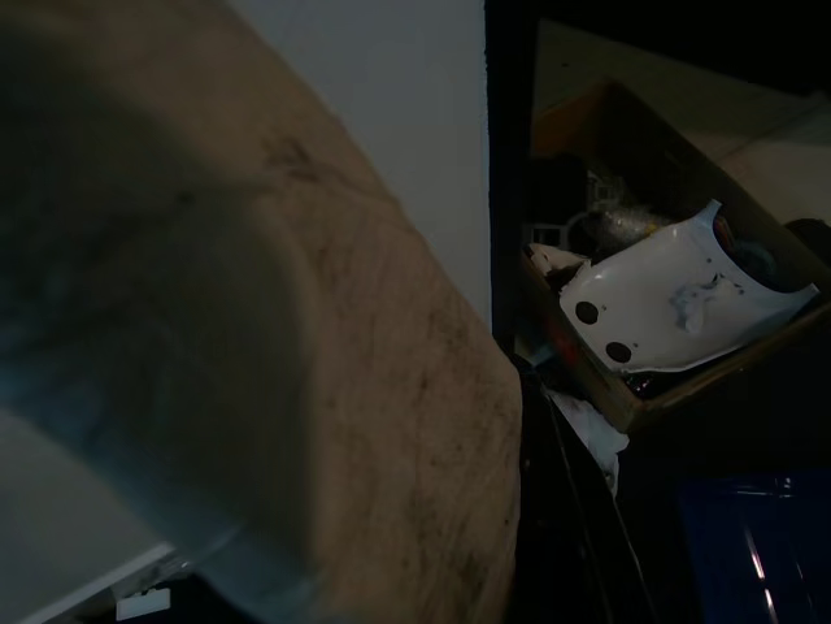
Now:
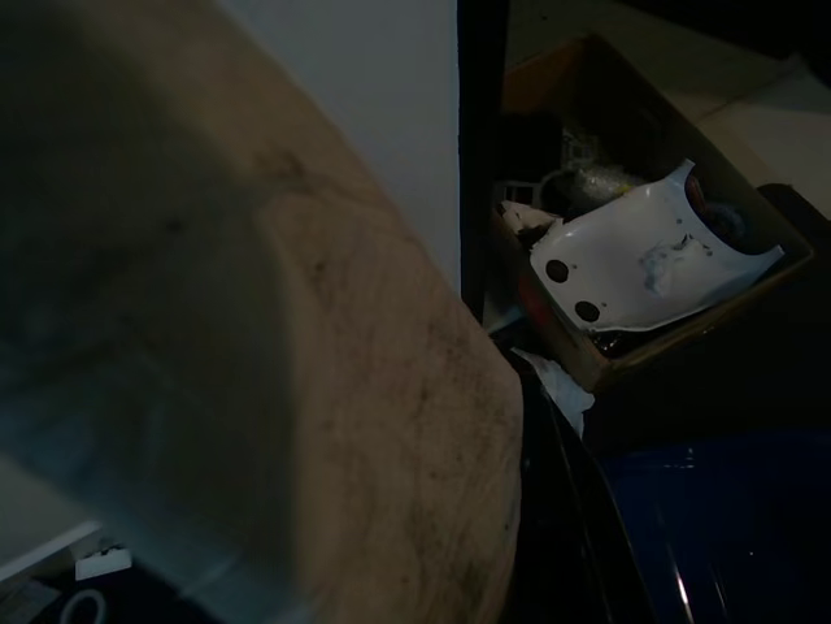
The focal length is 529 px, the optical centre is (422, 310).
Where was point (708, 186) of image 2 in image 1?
[736, 225]
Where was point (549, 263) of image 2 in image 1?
[579, 304]
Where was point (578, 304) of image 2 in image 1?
[609, 345]
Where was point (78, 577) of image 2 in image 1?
[119, 617]
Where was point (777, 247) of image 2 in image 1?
[811, 285]
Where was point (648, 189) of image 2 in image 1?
[675, 229]
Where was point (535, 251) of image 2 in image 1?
[564, 293]
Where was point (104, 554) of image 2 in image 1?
[144, 594]
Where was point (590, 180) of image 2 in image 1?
[616, 221]
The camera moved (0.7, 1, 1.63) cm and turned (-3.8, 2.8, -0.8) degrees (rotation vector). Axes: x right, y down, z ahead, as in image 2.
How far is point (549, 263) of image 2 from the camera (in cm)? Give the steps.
In image 1: (579, 304)
Lens distortion: small
With the camera's turn undone = (579, 304) rotated by (3.8, -2.8, 0.8) degrees = (552, 271)
Shift in y = 271 - 263 = 8 px, too small to triangulate
Depth ≈ 69.0 cm
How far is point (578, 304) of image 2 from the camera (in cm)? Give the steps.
In image 1: (609, 345)
Lens distortion: small
With the camera's turn undone = (609, 345) rotated by (3.8, -2.8, 0.8) degrees = (580, 312)
Shift in y = 312 - 304 = 8 px, too small to triangulate
Depth ≈ 66.7 cm
